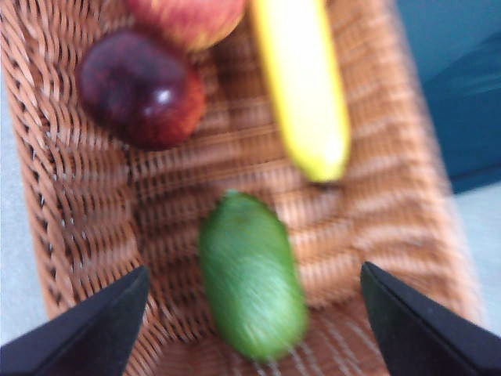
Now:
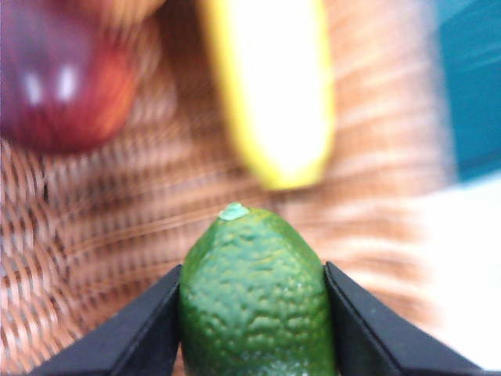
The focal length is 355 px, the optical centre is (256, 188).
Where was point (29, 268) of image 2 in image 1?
[118, 236]
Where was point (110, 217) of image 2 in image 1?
[178, 202]
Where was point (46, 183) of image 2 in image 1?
[130, 172]
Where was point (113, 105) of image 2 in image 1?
[196, 111]
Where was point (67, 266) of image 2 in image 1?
[143, 239]
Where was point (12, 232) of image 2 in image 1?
[108, 206]
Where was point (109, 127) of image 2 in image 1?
[191, 128]
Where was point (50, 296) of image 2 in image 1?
[131, 260]
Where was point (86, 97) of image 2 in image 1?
[181, 104]
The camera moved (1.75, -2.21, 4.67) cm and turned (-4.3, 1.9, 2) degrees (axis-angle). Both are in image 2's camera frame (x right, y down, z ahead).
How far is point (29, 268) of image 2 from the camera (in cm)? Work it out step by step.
In image 1: (118, 236)
Lens distortion: small
Corrected for the turn = (118, 236) rotated by (4.3, -1.9, -2) degrees = (107, 215)
Parallax in x = 107 - 29 = 78 px
Pixels from centre = 107 - 256 = -149 px
Depth = (focal length * move right - pixels from centre * move ahead) / parallax = (355 * 1.75 - (-149) * 4.67) / 78 = (621.25 - (-695.83)) / 78 = 1317.08 / 78 = 16.9 cm
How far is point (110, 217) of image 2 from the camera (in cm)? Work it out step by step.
In image 1: (178, 202)
Lens distortion: small
Corrected for the turn = (178, 202) rotated by (4.3, -1.9, -2) degrees = (166, 178)
Parallax in x = 166 - 110 = 56 px
Pixels from centre = 166 - 256 = -90 px
Depth = (focal length * move right - pixels from centre * move ahead) / parallax = (355 * 1.75 - (-90) * 4.67) / 56 = (621.25 - (-420.3)) / 56 = 1041.55 / 56 = 18.6 cm
